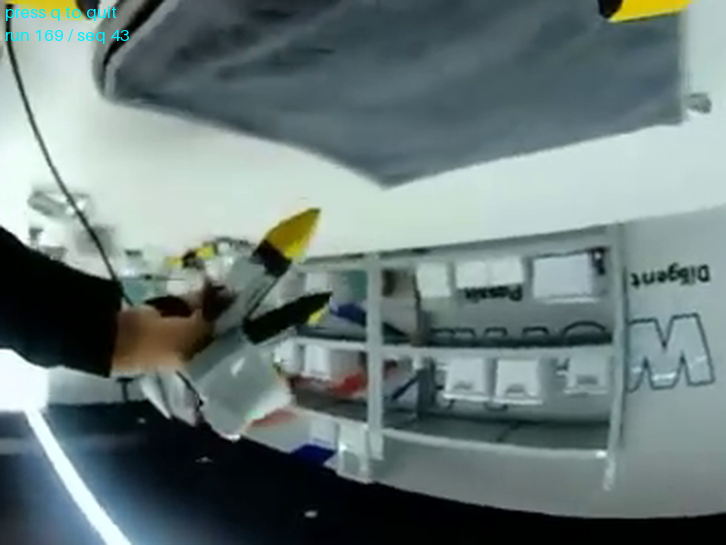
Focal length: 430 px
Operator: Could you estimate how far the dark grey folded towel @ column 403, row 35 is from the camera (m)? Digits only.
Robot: 0.20
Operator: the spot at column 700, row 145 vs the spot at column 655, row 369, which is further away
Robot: spot at column 655, row 369
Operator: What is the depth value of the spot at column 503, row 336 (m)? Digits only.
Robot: 2.86
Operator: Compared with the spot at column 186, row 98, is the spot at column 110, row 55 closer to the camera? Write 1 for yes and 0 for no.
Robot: 1
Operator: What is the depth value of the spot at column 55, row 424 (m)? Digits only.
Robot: 4.24
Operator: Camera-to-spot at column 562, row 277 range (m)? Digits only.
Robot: 2.29
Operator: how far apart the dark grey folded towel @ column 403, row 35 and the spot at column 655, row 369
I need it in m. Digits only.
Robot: 2.80
